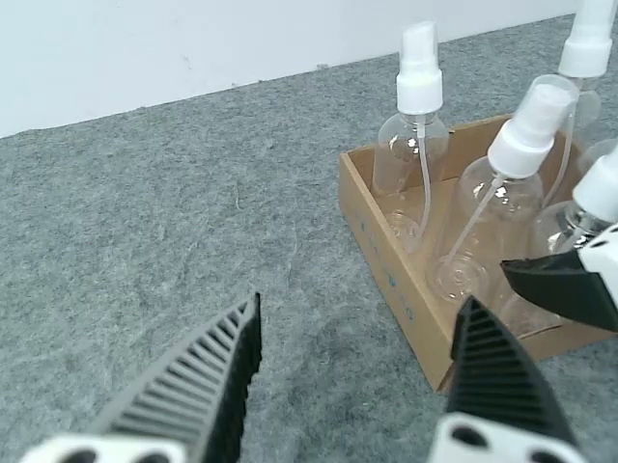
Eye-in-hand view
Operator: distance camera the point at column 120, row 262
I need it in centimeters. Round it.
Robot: 32 cm
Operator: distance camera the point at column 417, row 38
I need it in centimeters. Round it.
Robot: 21 cm
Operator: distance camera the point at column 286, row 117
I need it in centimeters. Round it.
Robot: 42 cm
